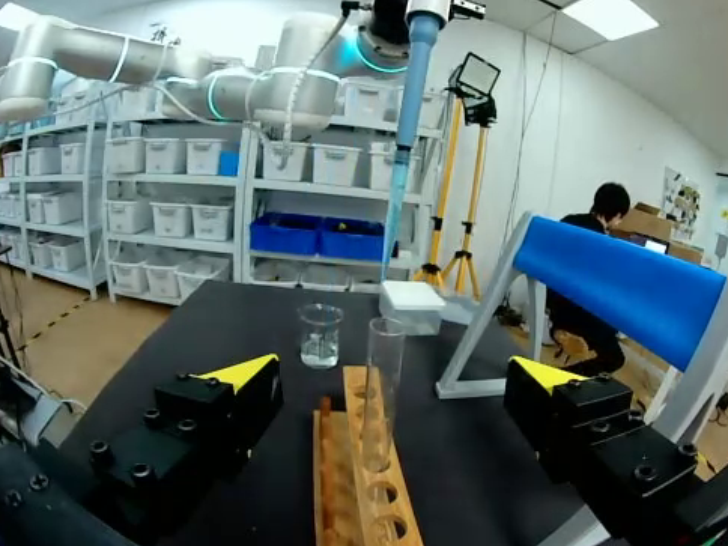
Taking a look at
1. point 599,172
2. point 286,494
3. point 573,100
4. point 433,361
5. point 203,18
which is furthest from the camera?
point 599,172

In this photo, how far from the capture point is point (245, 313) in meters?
0.605

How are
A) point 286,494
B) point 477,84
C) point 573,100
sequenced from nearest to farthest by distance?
point 286,494 < point 477,84 < point 573,100

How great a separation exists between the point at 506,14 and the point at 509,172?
4.642ft

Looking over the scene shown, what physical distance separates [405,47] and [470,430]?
0.469 metres

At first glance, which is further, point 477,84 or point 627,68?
point 627,68

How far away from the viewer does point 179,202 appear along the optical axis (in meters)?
2.140

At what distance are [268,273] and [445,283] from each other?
136.0cm

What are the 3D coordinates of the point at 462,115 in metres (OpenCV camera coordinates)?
(0.728, -1.191, 2.104)

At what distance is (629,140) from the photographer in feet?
7.634

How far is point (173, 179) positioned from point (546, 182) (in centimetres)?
295.0

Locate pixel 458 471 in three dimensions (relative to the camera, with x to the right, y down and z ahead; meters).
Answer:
(0.096, 0.220, 0.288)

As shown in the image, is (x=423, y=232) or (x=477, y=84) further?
(x=423, y=232)

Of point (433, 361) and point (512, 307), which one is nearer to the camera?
point (433, 361)

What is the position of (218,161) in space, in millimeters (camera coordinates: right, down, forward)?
(-938, -683, 1782)

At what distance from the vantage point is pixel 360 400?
0.928 feet

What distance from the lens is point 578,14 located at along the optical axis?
1.351m

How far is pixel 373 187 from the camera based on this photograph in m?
1.842

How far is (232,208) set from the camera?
1927 mm

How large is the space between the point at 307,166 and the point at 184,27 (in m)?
1.870

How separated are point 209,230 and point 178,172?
0.474 m

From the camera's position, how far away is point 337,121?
1.703 metres

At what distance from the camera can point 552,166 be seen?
2.372 meters
